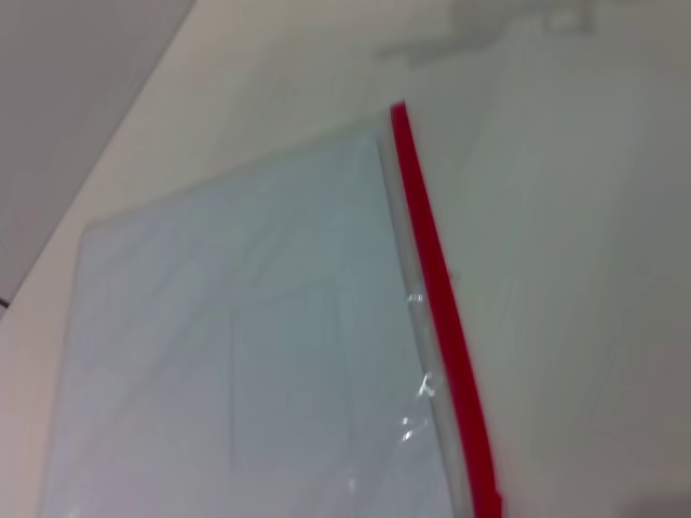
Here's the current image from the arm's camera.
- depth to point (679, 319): 231 mm.
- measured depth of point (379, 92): 356 mm.
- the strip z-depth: 276 mm.
